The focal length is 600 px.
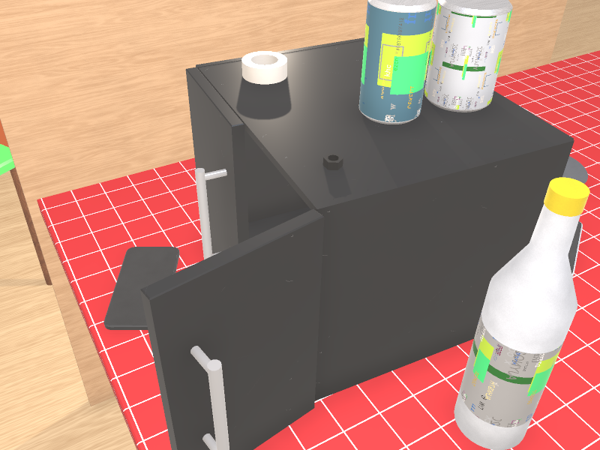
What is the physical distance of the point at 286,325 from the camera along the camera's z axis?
0.546m

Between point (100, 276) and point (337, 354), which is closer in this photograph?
point (337, 354)

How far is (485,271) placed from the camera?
0.673m

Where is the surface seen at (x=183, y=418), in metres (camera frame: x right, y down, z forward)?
(-0.099, 0.164, 0.514)

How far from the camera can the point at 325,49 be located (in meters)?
0.794

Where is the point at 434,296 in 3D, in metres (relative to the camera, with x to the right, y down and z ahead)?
(0.146, 0.078, 0.657)

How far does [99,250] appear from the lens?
0.870 metres

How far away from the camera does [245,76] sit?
0.710 m

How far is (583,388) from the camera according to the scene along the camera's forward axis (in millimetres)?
690

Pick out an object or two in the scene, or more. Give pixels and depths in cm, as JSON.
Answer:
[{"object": "bottle", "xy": [522, 326], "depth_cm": 52.0}, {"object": "phone", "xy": [134, 278], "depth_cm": 81.1}, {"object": "can", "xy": [466, 53], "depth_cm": 61.2}]

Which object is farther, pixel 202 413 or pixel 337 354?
pixel 337 354

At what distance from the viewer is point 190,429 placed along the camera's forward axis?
529 mm

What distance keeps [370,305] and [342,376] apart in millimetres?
101

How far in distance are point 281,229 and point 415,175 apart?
0.146m

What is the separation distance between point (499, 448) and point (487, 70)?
0.390 metres

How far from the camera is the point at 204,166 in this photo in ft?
2.541

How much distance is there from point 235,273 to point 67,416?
4.099 feet

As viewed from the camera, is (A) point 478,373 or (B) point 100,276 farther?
(B) point 100,276
